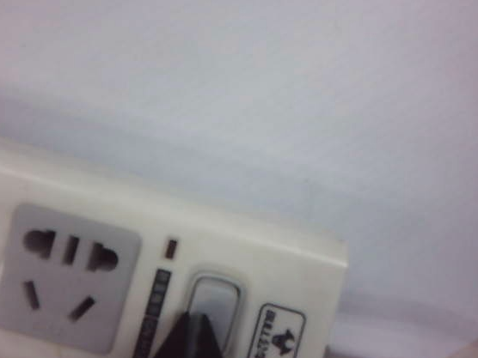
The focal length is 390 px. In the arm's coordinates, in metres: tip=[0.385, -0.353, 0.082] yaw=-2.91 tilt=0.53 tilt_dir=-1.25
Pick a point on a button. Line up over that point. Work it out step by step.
Button: at (211, 303)
Where the gripper would land: (198, 309)
Error right in the picture ≈ 0.003 m
Error up in the picture ≈ 0.001 m
Picture right, in the arm's axes = (cos(yaw), sin(yaw)) = (cos(-2.91), sin(-2.91)) = (-0.973, -0.230)
Picture up, in the arm's axes = (-sin(yaw), cos(yaw)) = (0.230, -0.973)
Move = error right · picture right + error up · picture up = 0.003 · (-0.973, -0.230) + 0.001 · (0.230, -0.973) = (-0.003, -0.002) m
New position = tip + move = (0.385, -0.353) + (-0.003, -0.002) = (0.382, -0.355) m
Distance to move = √((-0.003)² + (-0.002)²) = 0.004 m
Lined up before moving (within 0.02 m)? 0.004 < 0.02, so yes
